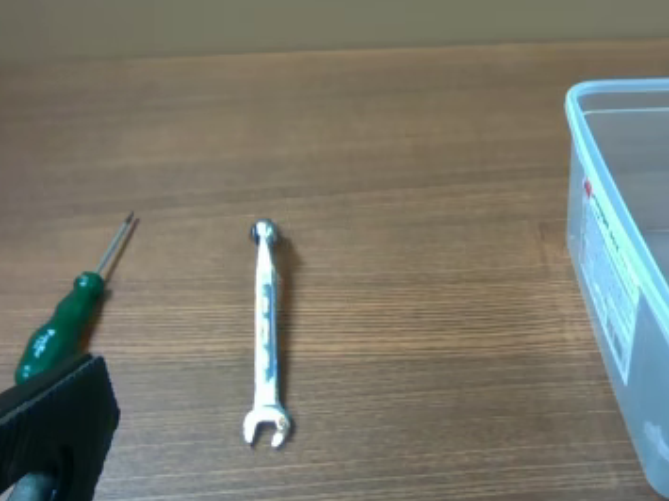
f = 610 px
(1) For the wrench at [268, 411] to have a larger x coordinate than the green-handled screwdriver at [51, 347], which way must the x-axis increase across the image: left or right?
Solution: right
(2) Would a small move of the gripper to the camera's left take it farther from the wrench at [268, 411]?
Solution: no
